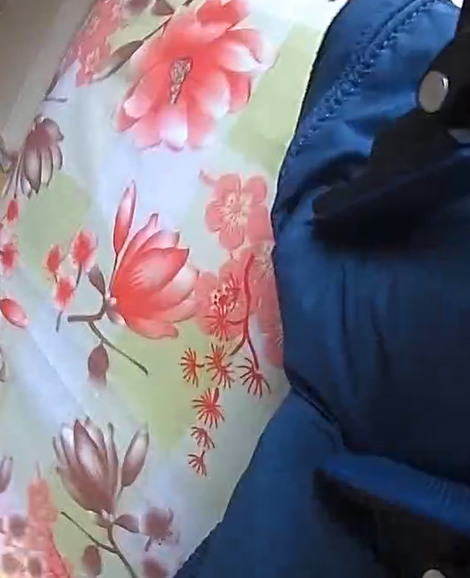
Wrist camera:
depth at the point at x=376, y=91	14.6 cm
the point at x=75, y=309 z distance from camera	30.0 cm
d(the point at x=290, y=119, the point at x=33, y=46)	54.6 cm
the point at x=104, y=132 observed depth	29.5 cm
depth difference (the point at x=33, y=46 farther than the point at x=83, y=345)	32.8 cm
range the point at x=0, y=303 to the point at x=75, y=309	8.6 cm
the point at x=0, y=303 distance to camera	35.0 cm
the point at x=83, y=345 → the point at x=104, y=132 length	12.2 cm
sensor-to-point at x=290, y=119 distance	22.5 cm
